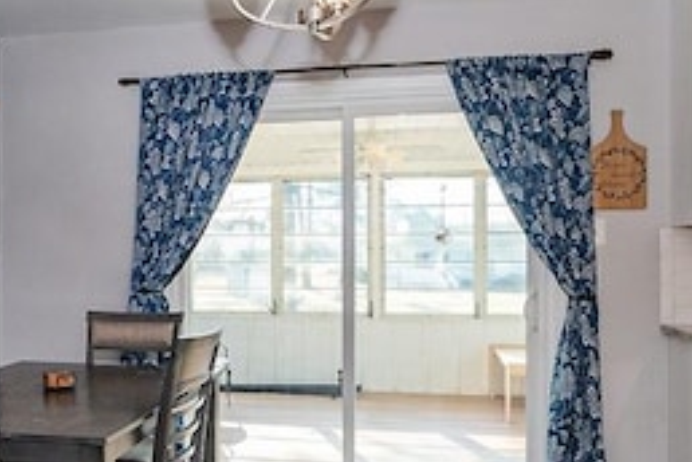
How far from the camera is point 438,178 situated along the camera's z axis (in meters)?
4.14

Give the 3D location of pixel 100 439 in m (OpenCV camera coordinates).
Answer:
(-0.65, 0.55, 1.95)

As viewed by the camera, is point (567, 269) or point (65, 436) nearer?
point (65, 436)

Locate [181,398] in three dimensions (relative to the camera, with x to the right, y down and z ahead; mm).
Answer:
(-533, 536, 2427)

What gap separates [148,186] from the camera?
4.01 metres

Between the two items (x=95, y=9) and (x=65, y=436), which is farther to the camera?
(x=95, y=9)

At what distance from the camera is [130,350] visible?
3341mm

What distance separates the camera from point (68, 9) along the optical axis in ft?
12.3

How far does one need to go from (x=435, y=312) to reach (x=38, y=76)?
2.49 metres

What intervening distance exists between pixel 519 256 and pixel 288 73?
1460 mm

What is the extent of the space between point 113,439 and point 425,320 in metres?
2.37

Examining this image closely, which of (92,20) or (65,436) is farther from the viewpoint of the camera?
(92,20)

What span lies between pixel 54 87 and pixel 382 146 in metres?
1.80

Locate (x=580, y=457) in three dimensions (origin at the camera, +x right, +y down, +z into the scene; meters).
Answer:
(1.03, 1.04, 3.80)

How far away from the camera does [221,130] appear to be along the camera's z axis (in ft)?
13.1

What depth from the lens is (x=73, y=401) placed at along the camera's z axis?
96.5 inches

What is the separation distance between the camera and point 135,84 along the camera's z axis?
13.4 ft

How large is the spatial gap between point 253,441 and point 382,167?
1618 millimetres

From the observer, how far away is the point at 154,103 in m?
4.03

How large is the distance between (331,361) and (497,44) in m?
1.76

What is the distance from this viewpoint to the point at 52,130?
162 inches
